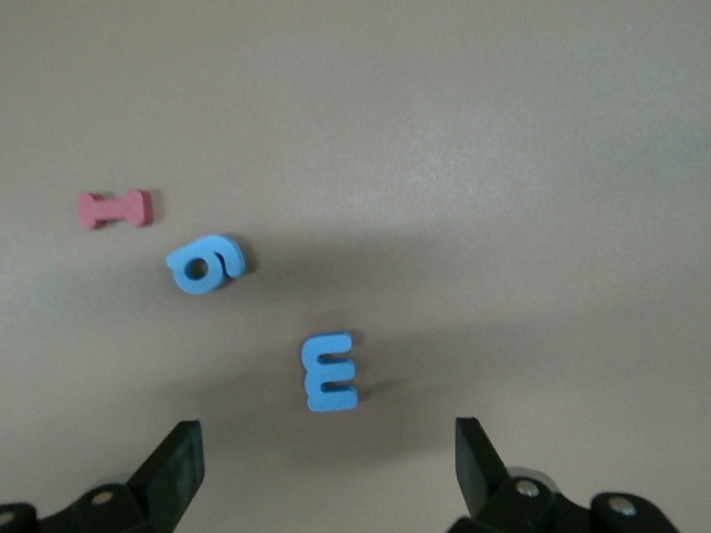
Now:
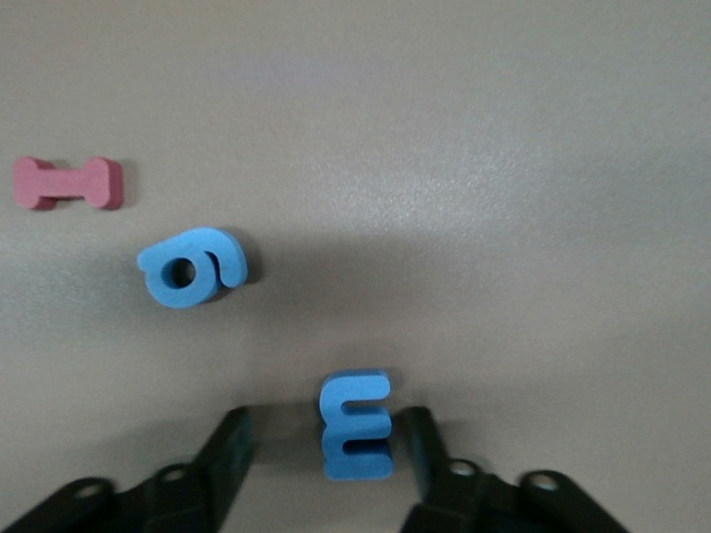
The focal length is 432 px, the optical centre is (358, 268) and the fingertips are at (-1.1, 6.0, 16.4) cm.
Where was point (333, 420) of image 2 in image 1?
[312, 369]
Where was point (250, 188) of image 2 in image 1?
[243, 204]
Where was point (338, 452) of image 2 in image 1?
[317, 391]
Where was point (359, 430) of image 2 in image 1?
[331, 375]
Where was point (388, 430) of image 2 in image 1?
[352, 374]
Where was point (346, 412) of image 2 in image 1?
[321, 362]
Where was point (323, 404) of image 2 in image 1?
[304, 358]
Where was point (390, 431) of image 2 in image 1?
[354, 375]
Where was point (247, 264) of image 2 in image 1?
[244, 260]
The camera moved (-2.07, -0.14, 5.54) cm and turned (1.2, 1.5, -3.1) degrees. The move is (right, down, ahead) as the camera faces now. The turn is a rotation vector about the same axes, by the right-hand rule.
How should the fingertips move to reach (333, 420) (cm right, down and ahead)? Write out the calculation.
Same point in image 1: (312, 369)
Lens distortion: small
Without the rotation = (312, 369) rotated by (-1.2, -1.5, 3.1) degrees = (295, 376)
Parallax in y = 376 − 420 = -44 px
Pixels from centre = 376 − 268 = 108 px
Depth = (focal length × move down − pixels from centre × move ahead) / parallax = (432 × (-0.14) − 108 × 5.54) / (-44) = (-60.48 − 598.32) / (-44) = -658.8 / (-44) = 15.0 cm
Right of the camera = (x − centre x) × depth / focal length = (333 − 358) × 15.0 / 432 = -0.9 cm
Down from the camera = (y − centre y) × depth / focal length = (420 − 268) × 15.0 / 432 = 5.3 cm
From the fingertips = (right, down, depth) − fingertips = (-0.9, 5.3, 15.0) − (-1.1, 6.0, 16.4) = (0.2, -0.7, -1.4) cm
Would closing now pinch that exact spot? yes
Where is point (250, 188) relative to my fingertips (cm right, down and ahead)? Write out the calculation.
Same point in image 1: (243, 204)
Lens distortion: small
Without the rotation = (243, 204) rotated by (-1.2, -1.5, 3.1) degrees = (235, 206)
Parallax in y = 206 − 188 = 18 px
Pixels from centre = 206 − 268 = -62 px
Depth = (focal length × move down − pixels from centre × move ahead) / parallax = (432 × (-0.14) − (-62) × 5.54) / 18 = (-60.48 − (-343.48)) / 18 = 283 / 18 = 15.7 cm
Right of the camera = (x − centre x) × depth / focal length = (250 − 358) × 15.7 / 432 = -3.9 cm
Down from the camera = (y − centre y) × depth / focal length = (188 − 268) × 15.7 / 432 = -2.9 cm
From the fingertips = (right, down, depth) − fingertips = (-3.9, -2.9, 15.7) − (-1.1, 6.0, 16.4) = (-2.8, -8.9, -0.7) cm
Would closing now pinch that exact spot? no
